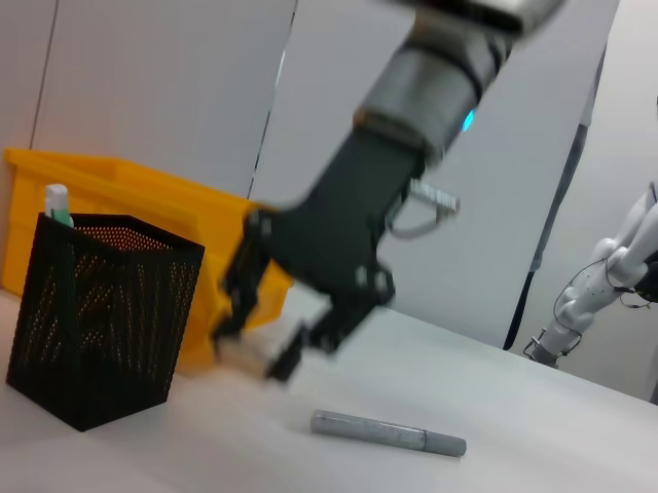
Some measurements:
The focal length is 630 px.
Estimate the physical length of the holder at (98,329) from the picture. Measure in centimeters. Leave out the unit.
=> 14.3
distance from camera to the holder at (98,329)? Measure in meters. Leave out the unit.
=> 0.349
